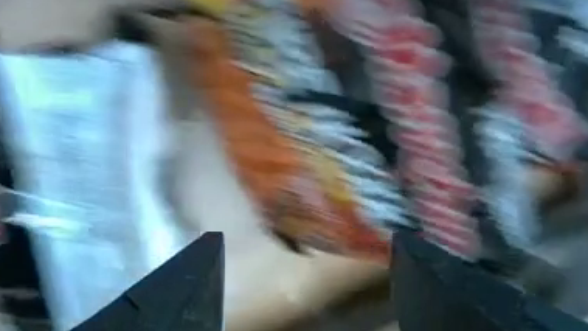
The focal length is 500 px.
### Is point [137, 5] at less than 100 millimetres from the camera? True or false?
False.

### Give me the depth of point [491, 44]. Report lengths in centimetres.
12.8 centimetres.

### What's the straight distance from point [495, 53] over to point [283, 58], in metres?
0.059 metres.

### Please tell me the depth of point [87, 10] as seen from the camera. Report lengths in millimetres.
194 millimetres.

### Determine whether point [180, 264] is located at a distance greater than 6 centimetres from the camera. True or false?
True.

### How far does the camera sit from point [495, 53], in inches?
5.1 inches.

